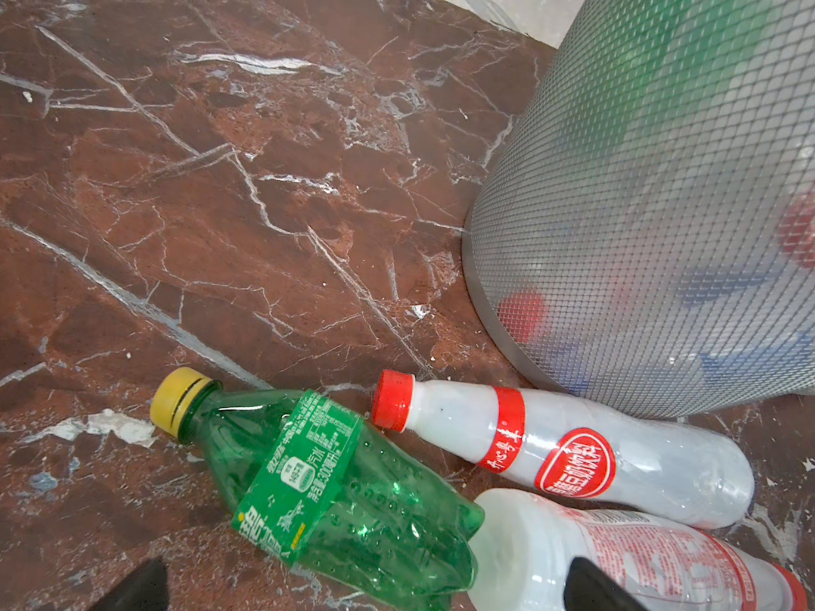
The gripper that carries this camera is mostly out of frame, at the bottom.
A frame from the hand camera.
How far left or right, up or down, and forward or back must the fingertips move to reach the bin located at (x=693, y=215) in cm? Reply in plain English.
Looks like 12.9 cm to the right, 6.3 cm up and 9.8 cm forward.

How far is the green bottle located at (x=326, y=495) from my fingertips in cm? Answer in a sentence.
It's 8.3 cm.

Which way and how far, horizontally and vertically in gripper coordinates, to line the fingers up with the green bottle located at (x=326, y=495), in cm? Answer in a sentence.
In gripper coordinates, pointing the fingers straight at the green bottle located at (x=326, y=495) calls for a shift of 1.5 cm to the left and 4.2 cm down.

